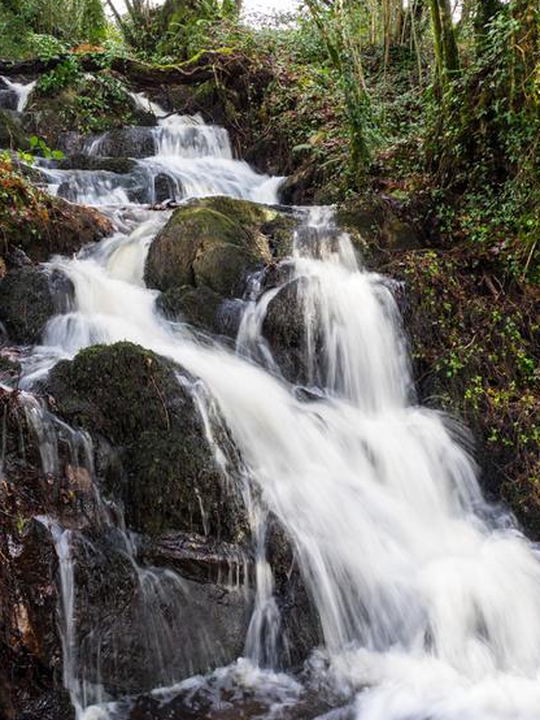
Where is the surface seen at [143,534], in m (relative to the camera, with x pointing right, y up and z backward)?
(-0.76, -1.05, -3.66)

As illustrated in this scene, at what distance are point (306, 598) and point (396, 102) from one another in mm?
9134

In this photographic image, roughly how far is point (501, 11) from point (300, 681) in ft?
21.5

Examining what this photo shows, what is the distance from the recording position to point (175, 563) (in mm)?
3585

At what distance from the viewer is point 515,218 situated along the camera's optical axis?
247 inches

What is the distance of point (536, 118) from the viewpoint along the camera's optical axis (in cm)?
585

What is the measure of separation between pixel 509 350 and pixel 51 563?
14.5ft

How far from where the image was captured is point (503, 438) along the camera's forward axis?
5206 mm

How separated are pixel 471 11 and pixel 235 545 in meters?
7.33

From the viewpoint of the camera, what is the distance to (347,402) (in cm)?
567

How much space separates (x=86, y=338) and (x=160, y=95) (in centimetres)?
1004

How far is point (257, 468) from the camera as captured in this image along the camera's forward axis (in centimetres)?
438

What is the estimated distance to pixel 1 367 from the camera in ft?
14.7

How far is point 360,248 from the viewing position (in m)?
6.75

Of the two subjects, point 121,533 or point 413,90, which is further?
point 413,90

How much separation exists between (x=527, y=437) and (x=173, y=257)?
382cm

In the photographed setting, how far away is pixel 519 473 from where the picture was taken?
5.04m

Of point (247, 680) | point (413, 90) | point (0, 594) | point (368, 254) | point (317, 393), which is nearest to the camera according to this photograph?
point (0, 594)

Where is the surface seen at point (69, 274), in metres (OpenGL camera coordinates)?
(-1.93, 0.82, -5.87)

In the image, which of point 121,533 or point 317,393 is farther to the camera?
point 317,393

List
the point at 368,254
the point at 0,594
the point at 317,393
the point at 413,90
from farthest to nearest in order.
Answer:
1. the point at 413,90
2. the point at 368,254
3. the point at 317,393
4. the point at 0,594

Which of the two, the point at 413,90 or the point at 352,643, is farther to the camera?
the point at 413,90

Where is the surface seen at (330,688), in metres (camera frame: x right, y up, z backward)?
(0.33, -1.79, -3.34)
